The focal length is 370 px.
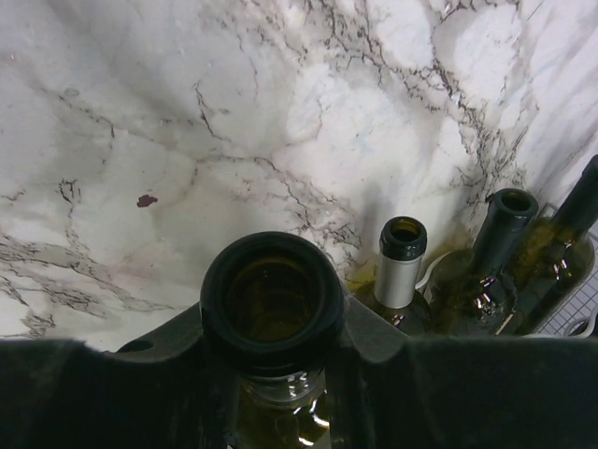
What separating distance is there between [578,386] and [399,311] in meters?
0.255

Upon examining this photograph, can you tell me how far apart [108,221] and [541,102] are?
29.3cm

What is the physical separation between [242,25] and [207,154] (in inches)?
2.38

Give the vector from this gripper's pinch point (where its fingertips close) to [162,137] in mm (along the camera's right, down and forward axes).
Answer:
(-57, -59, 14)

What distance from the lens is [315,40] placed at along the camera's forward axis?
161mm

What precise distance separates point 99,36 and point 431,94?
6.64 inches

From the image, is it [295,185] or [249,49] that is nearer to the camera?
[249,49]

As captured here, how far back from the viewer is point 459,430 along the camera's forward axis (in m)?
0.029

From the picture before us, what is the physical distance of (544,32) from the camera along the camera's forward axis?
21.3 centimetres

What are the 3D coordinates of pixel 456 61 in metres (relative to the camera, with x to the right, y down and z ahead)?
(0.086, -0.092, 0.201)

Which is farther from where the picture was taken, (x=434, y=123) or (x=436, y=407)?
(x=434, y=123)

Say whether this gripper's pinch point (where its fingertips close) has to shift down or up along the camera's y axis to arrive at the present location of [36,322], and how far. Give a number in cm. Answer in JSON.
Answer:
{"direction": "down", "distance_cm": 3.6}

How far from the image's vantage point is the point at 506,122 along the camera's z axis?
0.259m

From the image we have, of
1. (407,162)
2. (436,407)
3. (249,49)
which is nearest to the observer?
(436,407)

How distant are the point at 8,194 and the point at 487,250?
29.8cm

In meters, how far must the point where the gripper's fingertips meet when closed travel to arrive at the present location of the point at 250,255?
0.040

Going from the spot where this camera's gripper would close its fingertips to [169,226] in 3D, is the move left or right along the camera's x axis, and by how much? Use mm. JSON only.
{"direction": "left", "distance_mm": 67}

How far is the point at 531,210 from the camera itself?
249mm

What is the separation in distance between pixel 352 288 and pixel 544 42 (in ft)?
0.755

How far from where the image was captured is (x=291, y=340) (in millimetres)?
97

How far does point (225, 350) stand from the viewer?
8.8 cm

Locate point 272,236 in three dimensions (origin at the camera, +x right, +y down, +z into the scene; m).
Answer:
(-0.009, 0.003, 0.114)

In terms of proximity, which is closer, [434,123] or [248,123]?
[248,123]

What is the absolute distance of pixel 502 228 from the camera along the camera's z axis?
26.0 cm

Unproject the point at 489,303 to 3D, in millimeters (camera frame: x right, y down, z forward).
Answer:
(162, 66, 314)

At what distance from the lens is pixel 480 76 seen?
0.712 feet

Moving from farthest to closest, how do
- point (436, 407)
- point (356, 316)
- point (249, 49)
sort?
point (249, 49) > point (356, 316) > point (436, 407)
